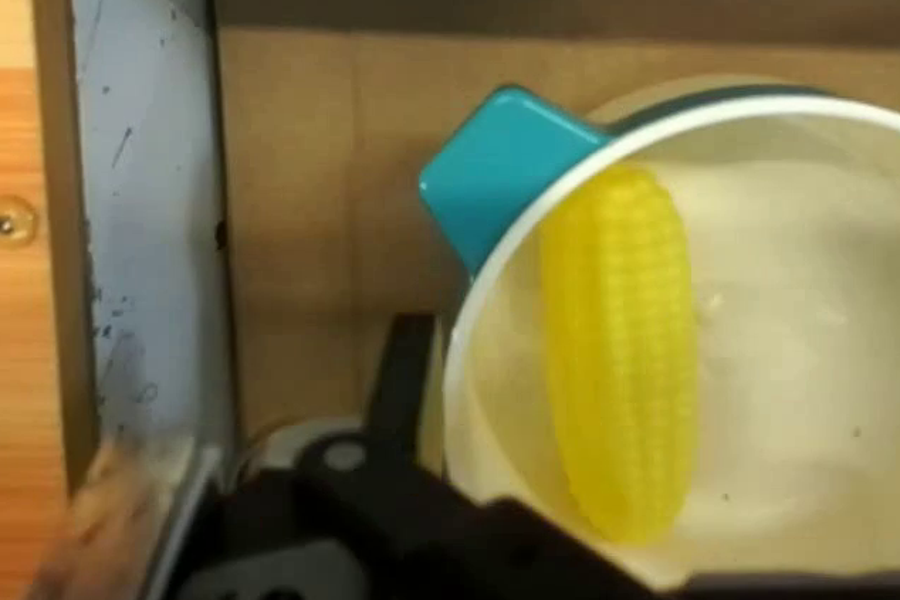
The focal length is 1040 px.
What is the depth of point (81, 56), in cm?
17.1
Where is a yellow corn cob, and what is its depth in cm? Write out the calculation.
Position in the image: (621, 365)
Endpoints: (546, 356), (696, 350)
Size in the image = √((696 - 546)² + (356 - 350)²) = 150 px
Physical size ≈ 3.3 cm
Distance from the camera = focal length · physical size / size in the image = 1040 · 3.3 / 150 = 22.9 cm
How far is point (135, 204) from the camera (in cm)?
19.6
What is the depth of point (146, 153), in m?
0.201
